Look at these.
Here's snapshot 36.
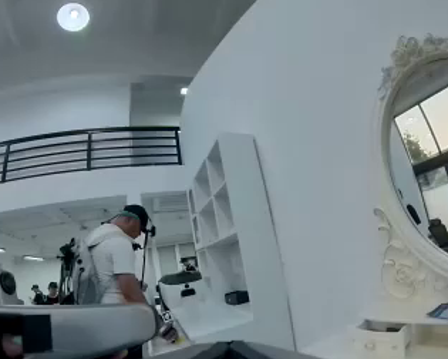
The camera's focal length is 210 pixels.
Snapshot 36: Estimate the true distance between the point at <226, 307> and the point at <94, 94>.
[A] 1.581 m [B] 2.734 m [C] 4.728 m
C

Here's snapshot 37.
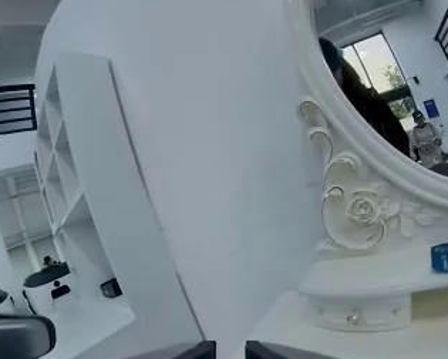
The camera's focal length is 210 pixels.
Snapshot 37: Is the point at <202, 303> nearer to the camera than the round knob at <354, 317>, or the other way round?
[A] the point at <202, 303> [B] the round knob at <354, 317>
B

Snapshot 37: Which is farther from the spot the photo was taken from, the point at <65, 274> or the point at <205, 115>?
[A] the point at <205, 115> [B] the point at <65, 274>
B

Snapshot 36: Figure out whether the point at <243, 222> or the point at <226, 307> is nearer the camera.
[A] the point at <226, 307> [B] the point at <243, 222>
B

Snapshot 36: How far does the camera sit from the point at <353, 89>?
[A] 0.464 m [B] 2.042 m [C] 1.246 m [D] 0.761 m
D

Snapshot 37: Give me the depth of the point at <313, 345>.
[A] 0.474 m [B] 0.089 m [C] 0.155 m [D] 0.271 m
D

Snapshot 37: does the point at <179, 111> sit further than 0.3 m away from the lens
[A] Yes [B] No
A

